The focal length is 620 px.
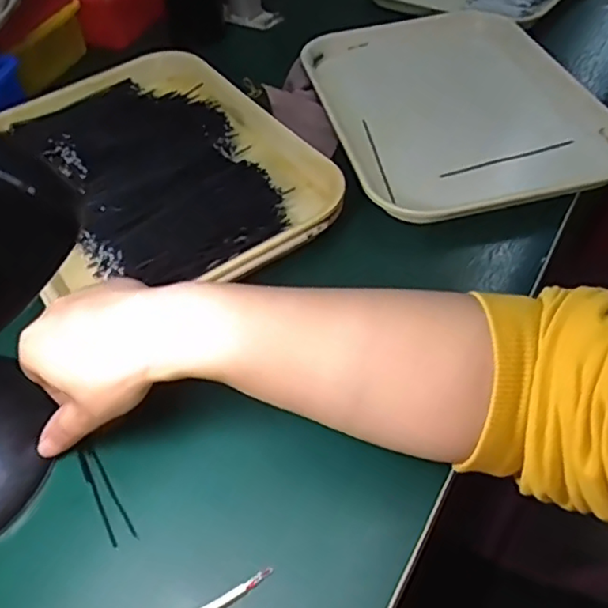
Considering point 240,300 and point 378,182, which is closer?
point 240,300

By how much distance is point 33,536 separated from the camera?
0.336 meters

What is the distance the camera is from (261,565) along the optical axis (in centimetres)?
31.1

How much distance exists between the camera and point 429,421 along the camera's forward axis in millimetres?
298

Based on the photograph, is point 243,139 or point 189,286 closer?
point 189,286

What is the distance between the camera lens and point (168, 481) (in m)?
0.339

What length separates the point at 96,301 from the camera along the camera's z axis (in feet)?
1.040

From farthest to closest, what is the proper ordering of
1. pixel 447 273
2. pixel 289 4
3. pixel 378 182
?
pixel 289 4, pixel 378 182, pixel 447 273

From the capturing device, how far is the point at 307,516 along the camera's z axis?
316 mm

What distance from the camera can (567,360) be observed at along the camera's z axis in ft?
0.868

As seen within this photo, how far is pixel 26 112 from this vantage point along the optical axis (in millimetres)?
573

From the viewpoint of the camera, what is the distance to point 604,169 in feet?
1.612

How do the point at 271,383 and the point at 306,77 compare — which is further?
the point at 306,77

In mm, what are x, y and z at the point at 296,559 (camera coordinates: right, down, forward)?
(-4, 124, 310)

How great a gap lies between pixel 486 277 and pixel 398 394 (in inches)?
6.93

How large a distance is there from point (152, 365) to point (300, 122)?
1.087ft

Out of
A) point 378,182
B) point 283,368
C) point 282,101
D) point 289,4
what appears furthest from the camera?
point 289,4

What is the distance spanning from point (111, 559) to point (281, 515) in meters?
0.089

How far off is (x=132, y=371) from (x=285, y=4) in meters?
0.725

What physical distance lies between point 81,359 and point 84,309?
2.6cm

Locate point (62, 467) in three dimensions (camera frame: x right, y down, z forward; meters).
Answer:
(-0.136, 0.092, 0.357)

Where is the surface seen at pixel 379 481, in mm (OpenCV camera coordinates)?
(38, 89, 318)

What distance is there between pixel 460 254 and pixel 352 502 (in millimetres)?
221
